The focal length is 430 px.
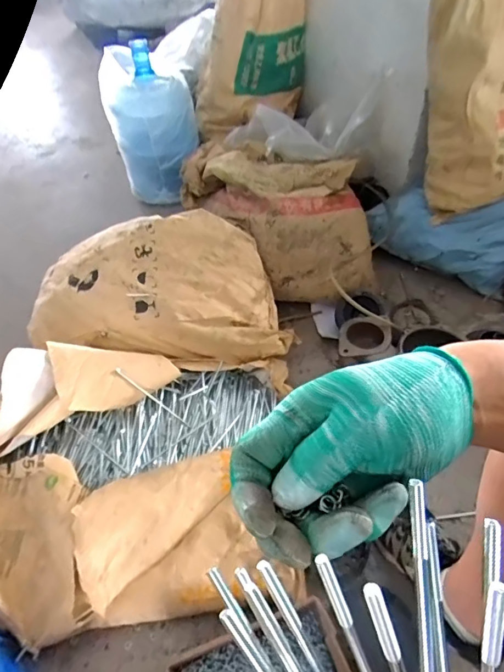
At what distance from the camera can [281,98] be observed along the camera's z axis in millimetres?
1429

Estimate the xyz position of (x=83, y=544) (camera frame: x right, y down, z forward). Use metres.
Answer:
(-0.263, 0.324, 0.662)

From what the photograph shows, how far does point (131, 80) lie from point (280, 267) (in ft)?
2.50

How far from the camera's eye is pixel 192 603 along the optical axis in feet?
2.15

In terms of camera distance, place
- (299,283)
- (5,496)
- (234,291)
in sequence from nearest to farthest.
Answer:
1. (5,496)
2. (234,291)
3. (299,283)

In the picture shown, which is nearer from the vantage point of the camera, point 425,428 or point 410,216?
point 425,428

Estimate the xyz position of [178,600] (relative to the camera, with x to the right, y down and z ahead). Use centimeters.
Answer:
(-11.4, 40.8, 65.6)

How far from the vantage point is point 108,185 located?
1.85 metres

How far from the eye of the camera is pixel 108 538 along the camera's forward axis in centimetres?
67.4

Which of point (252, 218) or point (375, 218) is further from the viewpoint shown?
point (375, 218)

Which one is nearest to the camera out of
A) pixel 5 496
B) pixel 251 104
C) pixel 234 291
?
pixel 5 496

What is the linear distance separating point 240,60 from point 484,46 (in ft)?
2.21

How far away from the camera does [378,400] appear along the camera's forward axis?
0.22m

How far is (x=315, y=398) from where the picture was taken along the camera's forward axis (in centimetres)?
23.4

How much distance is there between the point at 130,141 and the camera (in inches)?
53.97

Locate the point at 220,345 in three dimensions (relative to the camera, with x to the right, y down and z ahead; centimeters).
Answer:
(-6.6, 1.9, 91.0)

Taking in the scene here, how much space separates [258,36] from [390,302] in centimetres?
85.3

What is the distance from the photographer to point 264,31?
4.039 ft

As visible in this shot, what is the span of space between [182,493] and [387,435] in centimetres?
59.0

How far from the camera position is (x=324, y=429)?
22.5cm

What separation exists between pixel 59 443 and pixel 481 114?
3.602 feet

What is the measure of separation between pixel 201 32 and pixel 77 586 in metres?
1.66

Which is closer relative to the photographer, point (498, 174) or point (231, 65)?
point (498, 174)
